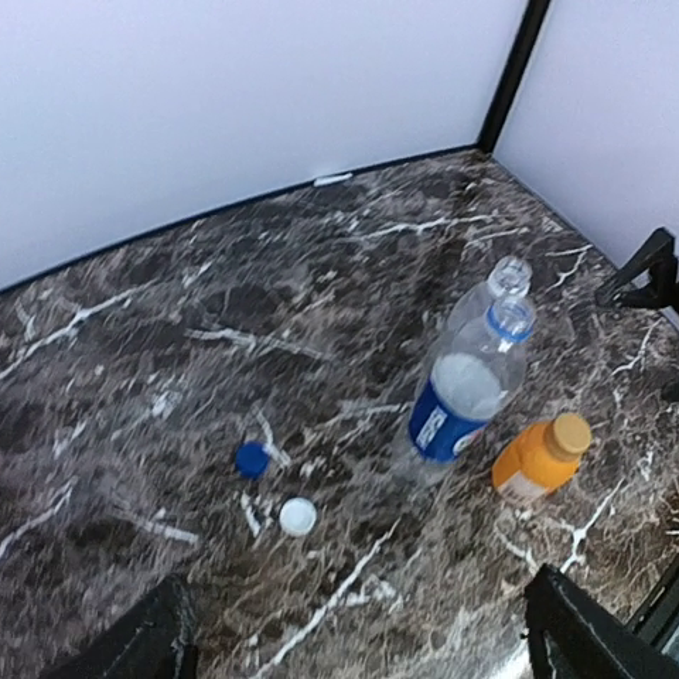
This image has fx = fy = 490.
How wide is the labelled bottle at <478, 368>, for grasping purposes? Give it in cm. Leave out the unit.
6.5
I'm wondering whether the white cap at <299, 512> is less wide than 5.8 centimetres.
yep
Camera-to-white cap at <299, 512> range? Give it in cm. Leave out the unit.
40.9
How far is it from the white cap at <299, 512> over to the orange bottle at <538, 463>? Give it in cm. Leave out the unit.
21.4
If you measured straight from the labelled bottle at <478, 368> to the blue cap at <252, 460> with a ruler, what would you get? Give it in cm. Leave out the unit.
23.1
